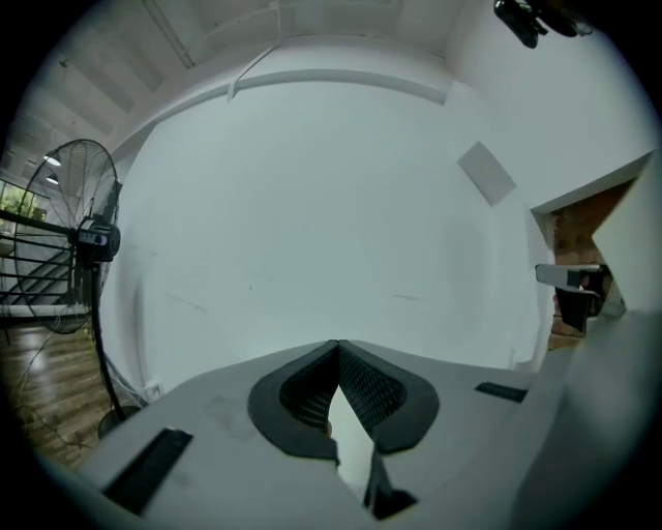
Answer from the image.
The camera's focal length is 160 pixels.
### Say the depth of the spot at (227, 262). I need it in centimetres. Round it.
The camera is 45 cm from the spot at (227, 262).

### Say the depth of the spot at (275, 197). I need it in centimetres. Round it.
The camera is 47 cm from the spot at (275, 197).

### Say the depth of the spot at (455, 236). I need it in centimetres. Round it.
The camera is 44 cm from the spot at (455, 236).

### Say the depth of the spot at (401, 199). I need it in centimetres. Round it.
The camera is 46 cm from the spot at (401, 199).

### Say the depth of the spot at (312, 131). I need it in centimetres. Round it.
The camera is 49 cm from the spot at (312, 131).

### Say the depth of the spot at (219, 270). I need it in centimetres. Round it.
The camera is 45 cm from the spot at (219, 270).

